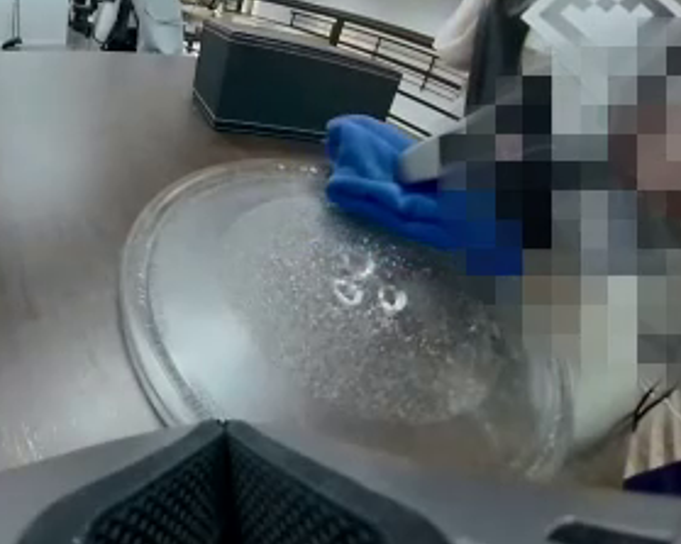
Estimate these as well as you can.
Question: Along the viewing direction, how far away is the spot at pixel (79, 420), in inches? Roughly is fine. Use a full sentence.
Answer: Seen from the camera, the spot at pixel (79, 420) lies at a depth of 4 inches.

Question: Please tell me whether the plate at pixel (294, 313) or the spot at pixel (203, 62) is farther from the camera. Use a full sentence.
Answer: Of the plate at pixel (294, 313) and the spot at pixel (203, 62), the more distant from the viewpoint is the spot at pixel (203, 62).

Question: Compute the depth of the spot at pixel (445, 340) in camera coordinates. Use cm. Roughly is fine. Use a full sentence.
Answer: Along the camera's viewing axis, the spot at pixel (445, 340) is 20 centimetres out.

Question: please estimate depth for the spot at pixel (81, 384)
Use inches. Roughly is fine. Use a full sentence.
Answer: The estimated depth of the spot at pixel (81, 384) from the camera is 4 inches.

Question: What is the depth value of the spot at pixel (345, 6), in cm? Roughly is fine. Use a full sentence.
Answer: The spot at pixel (345, 6) lies at roughly 453 centimetres from the camera.

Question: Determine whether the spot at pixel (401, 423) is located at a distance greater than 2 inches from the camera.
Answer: yes

